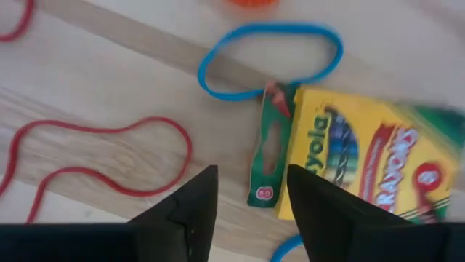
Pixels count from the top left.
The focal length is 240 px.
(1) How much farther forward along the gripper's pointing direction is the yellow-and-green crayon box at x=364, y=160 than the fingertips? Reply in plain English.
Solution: 0.017 meters more.
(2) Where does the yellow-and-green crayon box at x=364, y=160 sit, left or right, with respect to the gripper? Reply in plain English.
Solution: Hmm, right.
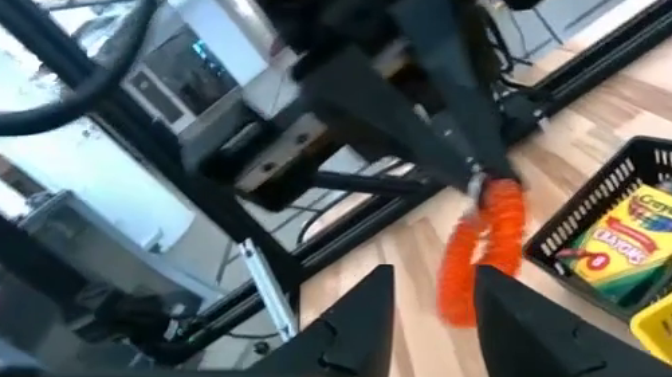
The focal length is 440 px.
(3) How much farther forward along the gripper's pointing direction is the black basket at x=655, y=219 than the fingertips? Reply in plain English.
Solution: 0.216 meters more.
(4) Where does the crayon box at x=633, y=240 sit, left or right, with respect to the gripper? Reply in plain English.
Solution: Hmm, right.
